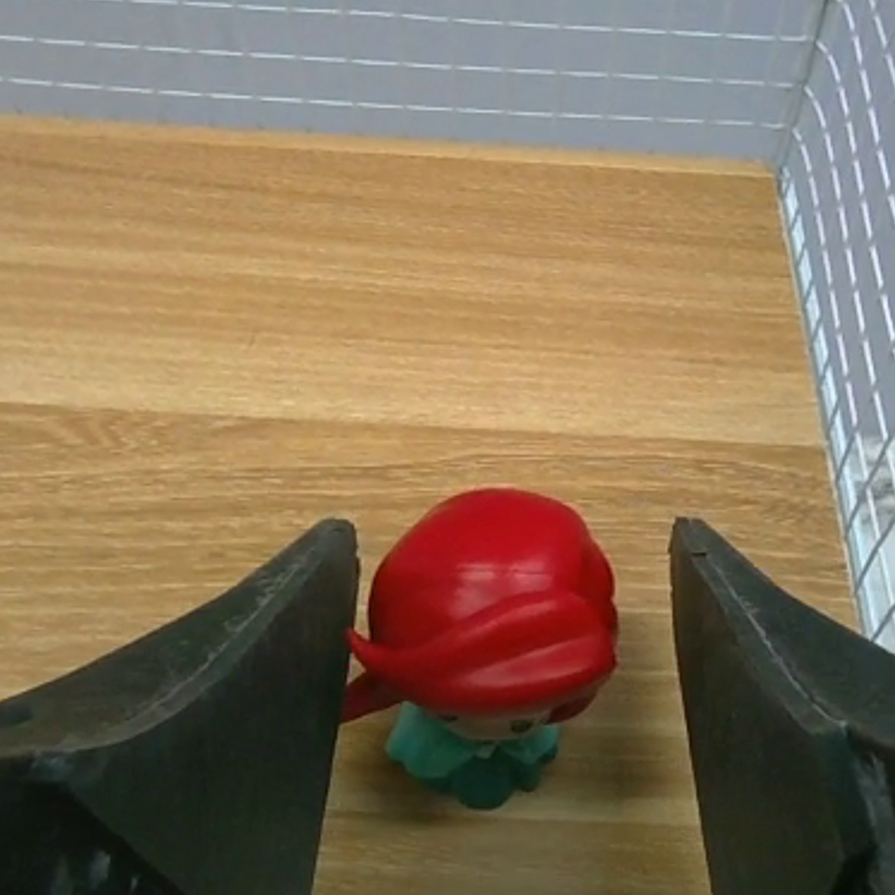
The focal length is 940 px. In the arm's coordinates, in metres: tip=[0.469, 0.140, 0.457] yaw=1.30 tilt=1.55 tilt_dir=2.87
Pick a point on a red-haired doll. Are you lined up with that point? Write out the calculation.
Red-haired doll: at (491, 616)
Where the gripper would land, going straight down: (511, 543)
Offset right in the picture ≈ -0.002 m
Offset up in the picture ≈ -0.026 m
Picture right, in the arm's axes = (cos(yaw), sin(yaw)) = (cos(1.30), sin(1.30)) = (0.267, 0.964)
Picture up, in the arm's axes = (-sin(yaw), cos(yaw)) = (-0.964, 0.267)
Move = offset right × picture right + offset up × picture up = -0.002 × (0.267, 0.964) + (-0.026) × (-0.964, 0.267) = (0.025, -0.009) m
New position = tip + move = (0.469, 0.140) + (0.025, -0.009) = (0.494, 0.131) m
Length of the move = √(0.025² + (-0.009)²) = 0.027 m
Lined up (within 0.02 m)? 0.027 ≥ 0.02, so no
